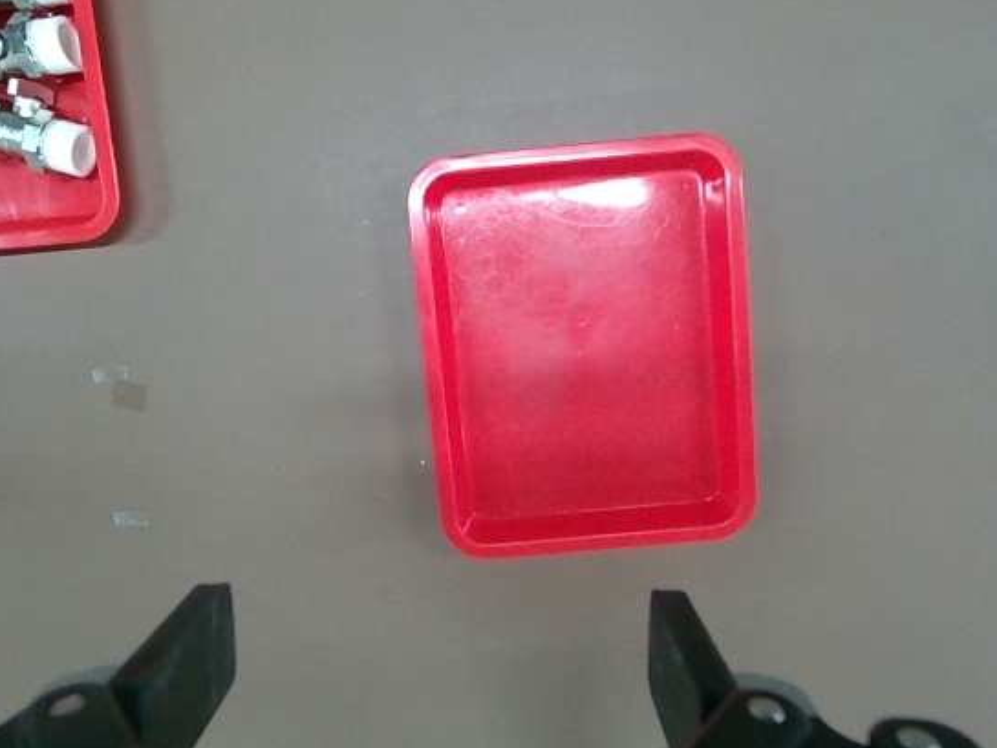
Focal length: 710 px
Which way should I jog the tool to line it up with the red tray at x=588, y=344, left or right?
right
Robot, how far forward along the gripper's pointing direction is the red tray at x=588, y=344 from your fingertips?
17.3 in
